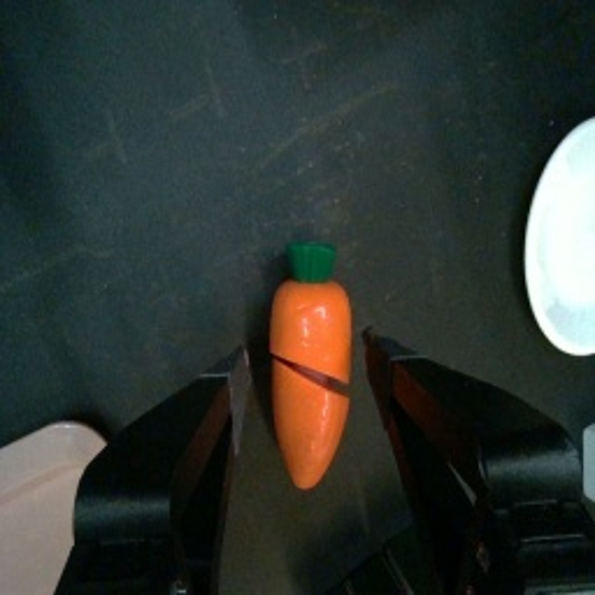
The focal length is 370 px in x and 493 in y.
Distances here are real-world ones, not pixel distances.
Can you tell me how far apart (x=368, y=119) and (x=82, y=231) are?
5.44 inches

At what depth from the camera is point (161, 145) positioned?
0.161m

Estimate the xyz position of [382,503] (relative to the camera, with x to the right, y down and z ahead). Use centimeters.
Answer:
(4.8, 8.8, 20.9)

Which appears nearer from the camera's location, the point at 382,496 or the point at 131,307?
the point at 131,307

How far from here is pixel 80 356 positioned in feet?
0.537

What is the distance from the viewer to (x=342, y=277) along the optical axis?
0.614 feet

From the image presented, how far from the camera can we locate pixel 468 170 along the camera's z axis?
195 mm

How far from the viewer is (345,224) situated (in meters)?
0.184

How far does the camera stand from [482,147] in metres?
0.195

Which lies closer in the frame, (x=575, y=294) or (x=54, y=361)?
(x=54, y=361)

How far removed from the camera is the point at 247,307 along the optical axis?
178 millimetres

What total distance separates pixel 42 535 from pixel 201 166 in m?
0.143

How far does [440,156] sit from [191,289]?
13.7 centimetres

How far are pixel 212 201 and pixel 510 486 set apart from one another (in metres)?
0.141

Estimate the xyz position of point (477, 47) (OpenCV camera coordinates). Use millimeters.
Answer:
(93, -99, 188)

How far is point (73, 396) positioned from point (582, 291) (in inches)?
11.32

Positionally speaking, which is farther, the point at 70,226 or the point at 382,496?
the point at 382,496

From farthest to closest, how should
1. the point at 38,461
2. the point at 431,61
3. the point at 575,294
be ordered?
the point at 575,294 → the point at 431,61 → the point at 38,461

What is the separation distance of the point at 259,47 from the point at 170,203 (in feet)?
0.219

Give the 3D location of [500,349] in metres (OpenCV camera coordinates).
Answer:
(0.120, 0.022, 0.216)

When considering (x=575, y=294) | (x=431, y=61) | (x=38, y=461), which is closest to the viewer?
(x=38, y=461)

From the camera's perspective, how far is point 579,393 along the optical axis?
0.773 feet

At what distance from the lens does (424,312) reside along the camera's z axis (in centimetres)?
20.1
